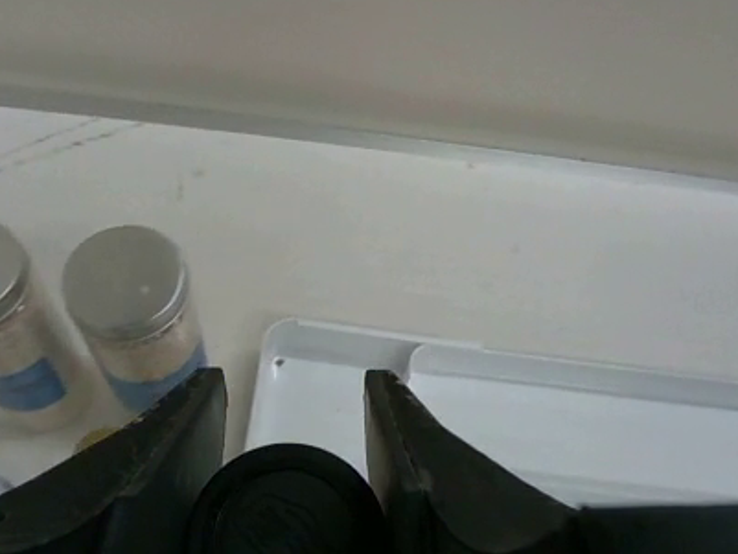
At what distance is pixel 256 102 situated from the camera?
0.601 meters

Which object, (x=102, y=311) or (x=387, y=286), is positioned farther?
(x=387, y=286)

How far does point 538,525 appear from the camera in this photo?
7.0cm

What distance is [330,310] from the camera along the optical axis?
497 millimetres

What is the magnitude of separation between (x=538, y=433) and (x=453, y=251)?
146 millimetres

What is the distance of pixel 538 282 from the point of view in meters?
0.528

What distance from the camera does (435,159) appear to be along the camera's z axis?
581 mm

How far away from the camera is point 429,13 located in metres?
0.514

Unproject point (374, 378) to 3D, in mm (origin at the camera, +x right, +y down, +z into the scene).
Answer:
(1, 19, 137)

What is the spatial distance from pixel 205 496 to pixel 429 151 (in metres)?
0.501

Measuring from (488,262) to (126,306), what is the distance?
29.1 cm

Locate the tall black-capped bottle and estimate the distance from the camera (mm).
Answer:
(289, 551), 105 mm

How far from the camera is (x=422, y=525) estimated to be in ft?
0.230

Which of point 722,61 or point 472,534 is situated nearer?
point 472,534

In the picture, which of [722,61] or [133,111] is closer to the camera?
[722,61]

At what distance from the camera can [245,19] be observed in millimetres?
531

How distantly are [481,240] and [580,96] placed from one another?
13.9 cm

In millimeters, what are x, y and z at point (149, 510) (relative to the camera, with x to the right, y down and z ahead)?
(-28, 30, 88)
